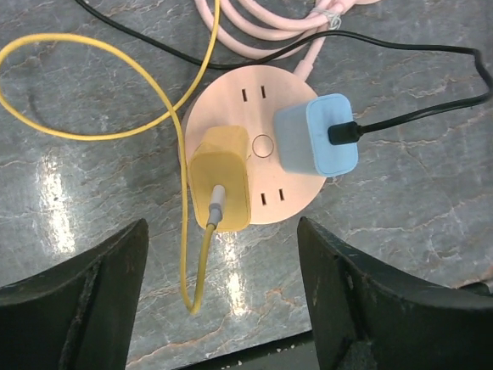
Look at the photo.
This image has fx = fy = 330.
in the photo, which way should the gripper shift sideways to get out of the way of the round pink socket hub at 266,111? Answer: left
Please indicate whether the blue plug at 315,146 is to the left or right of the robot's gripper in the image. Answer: right
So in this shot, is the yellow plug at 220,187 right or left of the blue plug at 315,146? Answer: left
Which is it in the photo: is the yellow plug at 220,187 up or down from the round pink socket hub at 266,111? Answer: down
